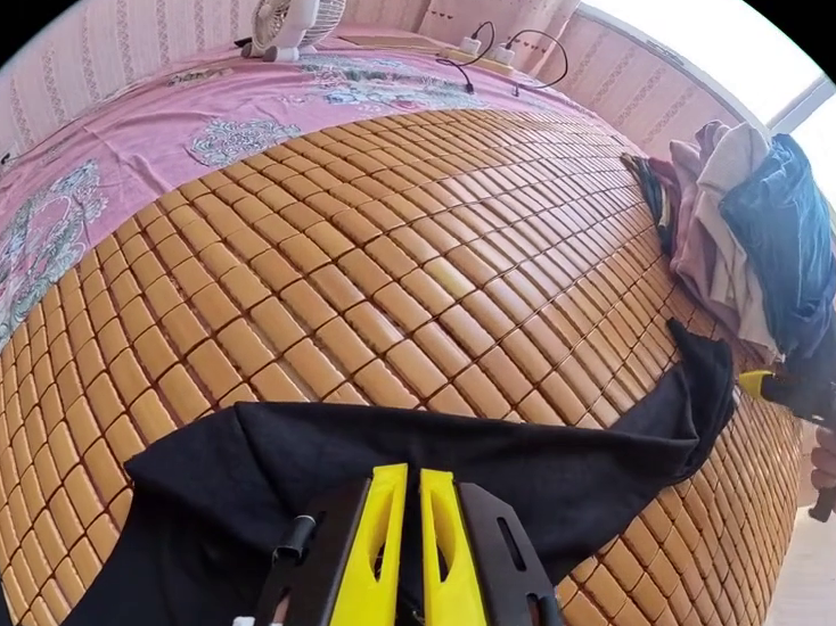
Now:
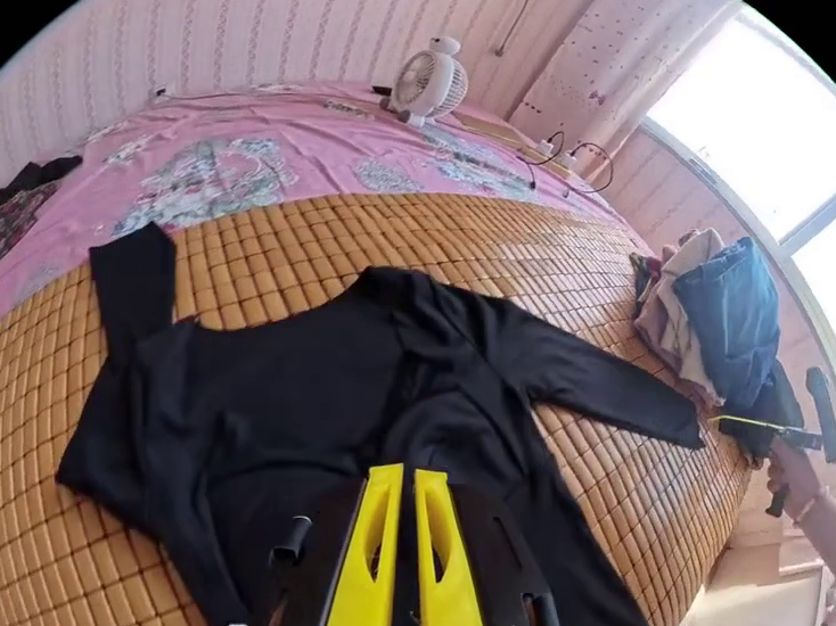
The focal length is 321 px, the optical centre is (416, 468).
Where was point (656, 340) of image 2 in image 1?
[705, 289]
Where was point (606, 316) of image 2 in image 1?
[636, 264]
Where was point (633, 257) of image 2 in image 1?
[626, 159]
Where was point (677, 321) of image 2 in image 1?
[731, 259]
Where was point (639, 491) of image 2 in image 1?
[716, 558]
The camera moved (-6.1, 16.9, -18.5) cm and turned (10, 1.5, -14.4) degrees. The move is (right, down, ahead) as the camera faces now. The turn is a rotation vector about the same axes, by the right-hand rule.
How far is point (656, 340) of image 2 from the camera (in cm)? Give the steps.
Same point in image 1: (705, 289)
Lens distortion: too large to triangulate
Depth by eye: about 50.7 cm
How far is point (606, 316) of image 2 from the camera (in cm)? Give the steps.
Same point in image 1: (636, 264)
Lens distortion: too large to triangulate
Depth by eye: about 49.3 cm
